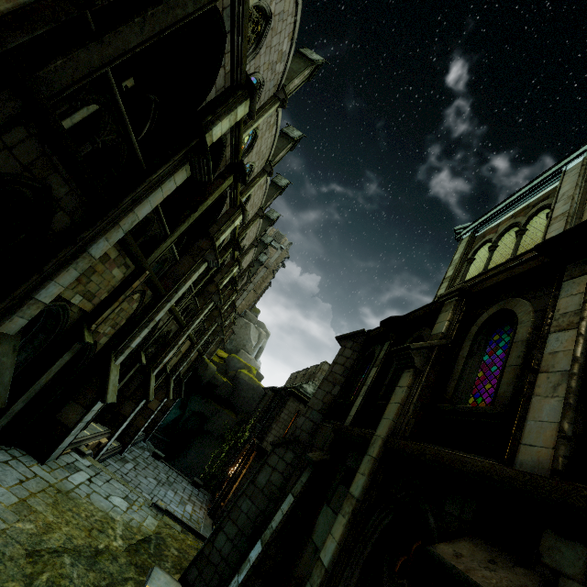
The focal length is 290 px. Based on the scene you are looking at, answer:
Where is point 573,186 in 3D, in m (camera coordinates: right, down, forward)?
(6.89, -2.63, 7.22)

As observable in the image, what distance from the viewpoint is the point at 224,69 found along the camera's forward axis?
25.9 ft

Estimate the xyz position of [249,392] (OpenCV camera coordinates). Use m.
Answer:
(-5.11, 11.32, 33.69)

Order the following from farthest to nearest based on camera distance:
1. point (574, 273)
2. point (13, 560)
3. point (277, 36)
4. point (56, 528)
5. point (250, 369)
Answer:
point (250, 369) > point (277, 36) > point (56, 528) > point (13, 560) > point (574, 273)

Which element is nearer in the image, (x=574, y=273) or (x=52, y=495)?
(x=574, y=273)

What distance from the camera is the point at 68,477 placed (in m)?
9.80

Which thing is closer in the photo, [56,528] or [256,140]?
[56,528]

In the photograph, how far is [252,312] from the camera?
5538cm

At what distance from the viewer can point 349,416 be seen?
756cm

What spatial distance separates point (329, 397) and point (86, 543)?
7603 millimetres

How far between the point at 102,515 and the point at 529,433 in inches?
461

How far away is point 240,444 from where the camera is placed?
2872 cm

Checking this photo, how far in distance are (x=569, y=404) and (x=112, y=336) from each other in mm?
12295

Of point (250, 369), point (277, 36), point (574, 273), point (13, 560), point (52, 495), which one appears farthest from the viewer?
point (250, 369)

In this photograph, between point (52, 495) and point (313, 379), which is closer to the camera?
point (52, 495)

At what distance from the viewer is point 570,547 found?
7.43 feet

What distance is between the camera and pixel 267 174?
22.9 meters

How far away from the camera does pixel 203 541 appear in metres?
11.6

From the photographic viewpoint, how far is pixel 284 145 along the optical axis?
77.2 ft

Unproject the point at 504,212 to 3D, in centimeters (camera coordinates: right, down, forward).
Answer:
(710, -273, 986)

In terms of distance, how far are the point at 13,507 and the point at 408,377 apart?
9.97 meters

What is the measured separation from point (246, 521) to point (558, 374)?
343 inches

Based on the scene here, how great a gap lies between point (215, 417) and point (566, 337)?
32.7 metres
